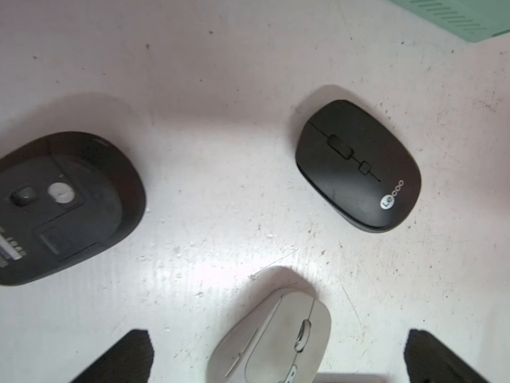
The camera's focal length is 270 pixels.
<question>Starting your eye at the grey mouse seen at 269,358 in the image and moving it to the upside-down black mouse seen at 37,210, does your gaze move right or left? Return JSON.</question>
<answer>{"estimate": "left"}</answer>
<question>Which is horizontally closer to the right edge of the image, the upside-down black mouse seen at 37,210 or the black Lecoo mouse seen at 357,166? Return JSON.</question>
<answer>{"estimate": "the black Lecoo mouse"}</answer>
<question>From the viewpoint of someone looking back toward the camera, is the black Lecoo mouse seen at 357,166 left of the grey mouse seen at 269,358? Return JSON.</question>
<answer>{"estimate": "yes"}</answer>
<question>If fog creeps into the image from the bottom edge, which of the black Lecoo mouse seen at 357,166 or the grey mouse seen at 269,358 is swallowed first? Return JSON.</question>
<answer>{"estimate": "the grey mouse"}</answer>
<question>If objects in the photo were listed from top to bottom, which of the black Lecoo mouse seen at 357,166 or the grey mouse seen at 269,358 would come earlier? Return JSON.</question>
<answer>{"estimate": "the black Lecoo mouse"}</answer>
